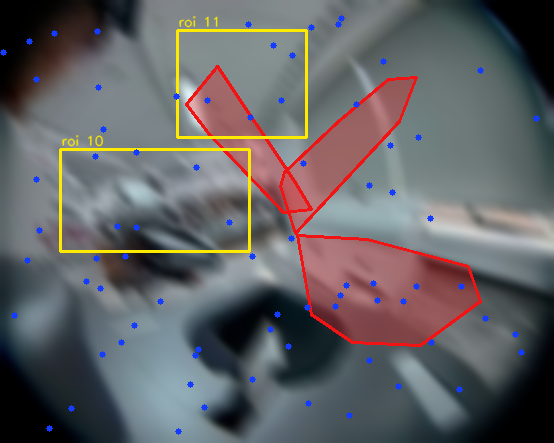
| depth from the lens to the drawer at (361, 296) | 0.67 m |
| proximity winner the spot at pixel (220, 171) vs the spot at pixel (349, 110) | the spot at pixel (349, 110) |
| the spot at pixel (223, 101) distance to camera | 1.90 m |
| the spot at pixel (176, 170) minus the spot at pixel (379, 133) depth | 2.61 m |
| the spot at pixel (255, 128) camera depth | 3.38 m |
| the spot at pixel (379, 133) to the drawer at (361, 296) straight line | 1.79 m |
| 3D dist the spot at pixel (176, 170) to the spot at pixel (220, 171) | 1.62 m |
